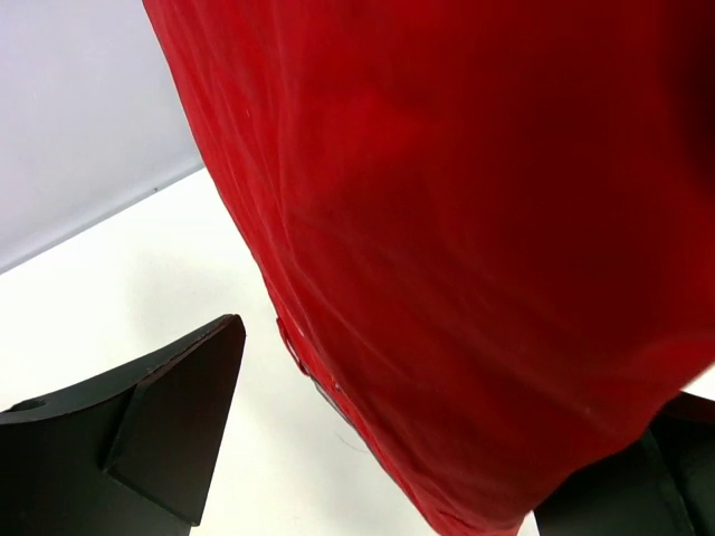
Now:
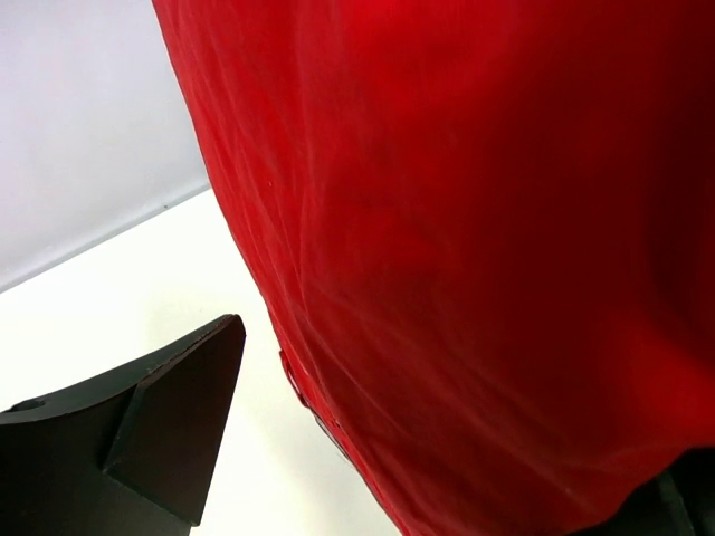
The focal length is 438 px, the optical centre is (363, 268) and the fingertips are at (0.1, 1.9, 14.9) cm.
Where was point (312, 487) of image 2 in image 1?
[314, 467]
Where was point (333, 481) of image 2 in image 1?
[335, 461]
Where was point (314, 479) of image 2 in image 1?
[316, 459]
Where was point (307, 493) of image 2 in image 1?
[309, 473]
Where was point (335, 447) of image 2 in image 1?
[337, 414]
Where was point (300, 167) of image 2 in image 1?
[274, 77]
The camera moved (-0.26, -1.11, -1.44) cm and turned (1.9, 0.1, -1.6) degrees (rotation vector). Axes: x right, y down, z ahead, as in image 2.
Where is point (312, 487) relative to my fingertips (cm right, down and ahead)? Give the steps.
In image 1: (314, 467)
Lens distortion: small
Corrected for the turn = (314, 467) rotated by (-1.9, -0.1, 1.6) degrees = (307, 483)
Parallax in x = 307 - 312 = -5 px, too small to triangulate
Depth by eye ≈ 35.4 cm
Right of the camera ≈ -4.2 cm
Down from the camera ≈ 17.9 cm
From the fingertips = (right, down, depth) - fingertips = (-4.2, 17.9, 35.4) - (0.1, 1.9, 14.9) = (-4.3, 16.0, 20.5) cm
Between the fingers? no
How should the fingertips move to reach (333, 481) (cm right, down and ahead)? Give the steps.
In image 1: (335, 461)
Lens distortion: small
Corrected for the turn = (335, 461) rotated by (-1.9, -0.1, 1.6) degrees = (328, 478)
Parallax in x = 328 - 333 = -5 px, too small to triangulate
Depth by eye ≈ 35.5 cm
Right of the camera = (x - centre x) × depth / focal length = (333 - 363) × 35.5 / 438 = -2.4 cm
Down from the camera = (y - centre y) × depth / focal length = (481 - 268) × 35.5 / 438 = 17.3 cm
From the fingertips = (right, down, depth) - fingertips = (-2.4, 17.3, 35.5) - (0.1, 1.9, 14.9) = (-2.5, 15.4, 20.6) cm
Between the fingers? no
